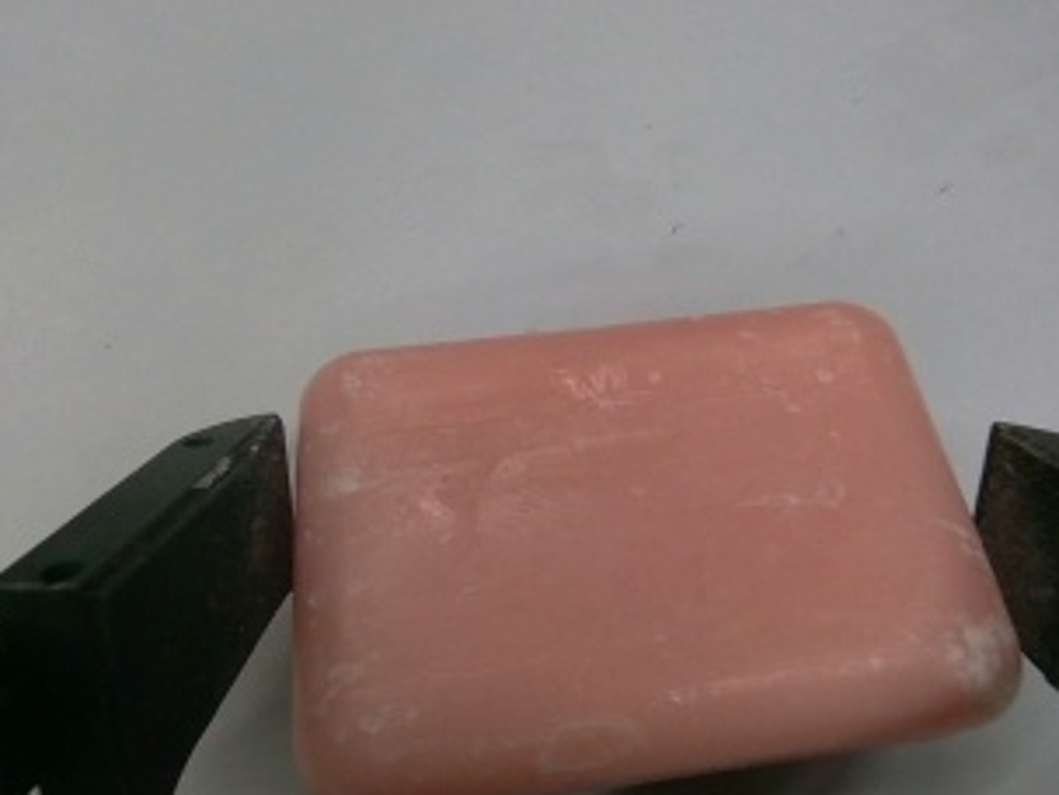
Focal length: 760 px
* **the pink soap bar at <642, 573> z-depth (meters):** 0.070
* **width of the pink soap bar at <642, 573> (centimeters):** 6.5
